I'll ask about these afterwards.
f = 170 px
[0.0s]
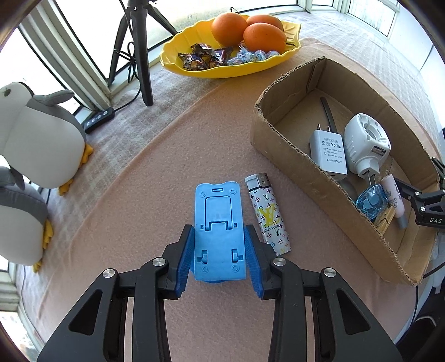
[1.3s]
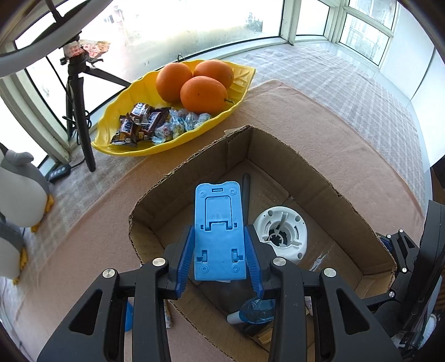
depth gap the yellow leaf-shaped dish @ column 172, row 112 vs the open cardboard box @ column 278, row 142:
2.8 inches
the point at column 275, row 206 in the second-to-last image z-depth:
6.0 inches
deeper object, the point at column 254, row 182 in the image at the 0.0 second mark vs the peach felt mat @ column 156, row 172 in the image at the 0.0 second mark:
the peach felt mat @ column 156, row 172 in the image at the 0.0 second mark
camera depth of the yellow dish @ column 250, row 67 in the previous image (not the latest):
6.7 inches
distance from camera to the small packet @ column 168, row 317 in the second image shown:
5.5 inches
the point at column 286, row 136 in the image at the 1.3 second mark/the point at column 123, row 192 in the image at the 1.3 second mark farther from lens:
the point at column 286, row 136 in the image at the 1.3 second mark
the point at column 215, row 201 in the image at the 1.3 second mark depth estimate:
5.0 inches
